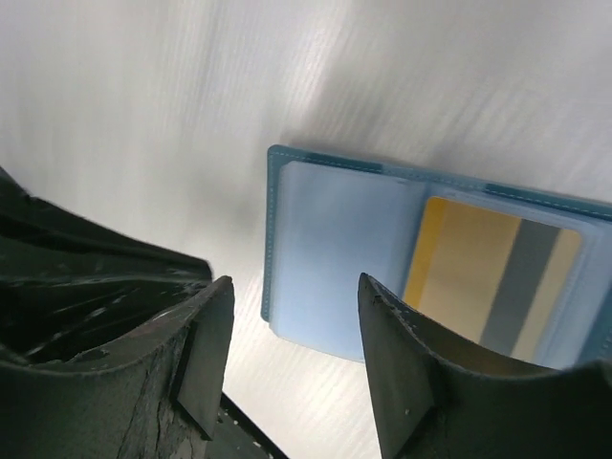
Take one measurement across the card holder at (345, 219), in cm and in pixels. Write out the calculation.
Real span ≈ 15.6 cm
Opposite edges: (266, 244), (605, 299)
Span in pixels = √((605 - 266)² + (299 - 244)²) = 343 px
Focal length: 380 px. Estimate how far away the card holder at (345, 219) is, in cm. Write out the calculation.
Depth = focal length × real span / span in pixels = 380 × 15.6 / 343 = 17.3 cm
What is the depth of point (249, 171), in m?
0.21
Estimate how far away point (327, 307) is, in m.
0.19
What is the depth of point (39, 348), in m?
0.15
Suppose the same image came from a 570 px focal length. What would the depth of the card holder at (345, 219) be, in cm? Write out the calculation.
Depth = focal length × real span / span in pixels = 570 × 15.6 / 343 = 25.9 cm
